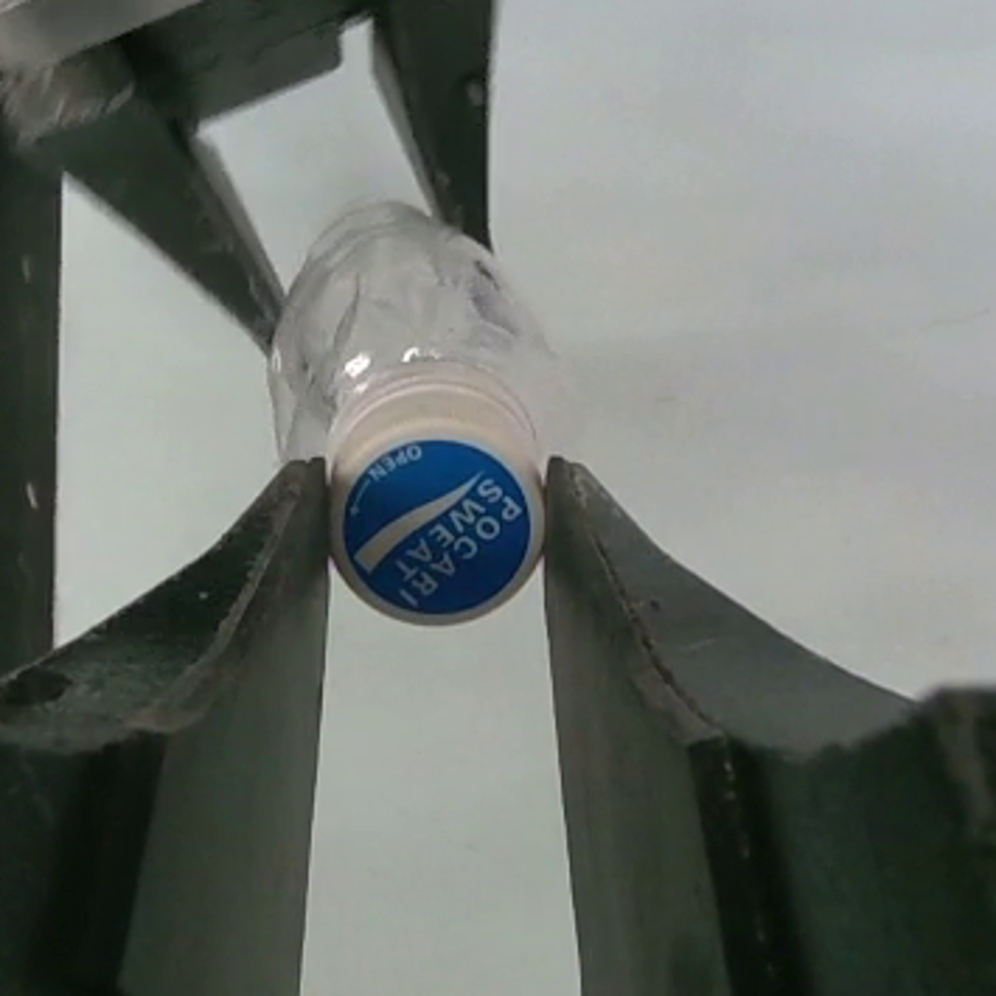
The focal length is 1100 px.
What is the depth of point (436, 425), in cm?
14.5
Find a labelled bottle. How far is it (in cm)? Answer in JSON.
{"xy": [413, 371], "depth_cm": 16.0}
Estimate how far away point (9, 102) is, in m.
0.182
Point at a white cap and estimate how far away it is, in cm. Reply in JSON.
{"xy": [439, 503], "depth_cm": 14.5}
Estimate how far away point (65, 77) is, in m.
0.182
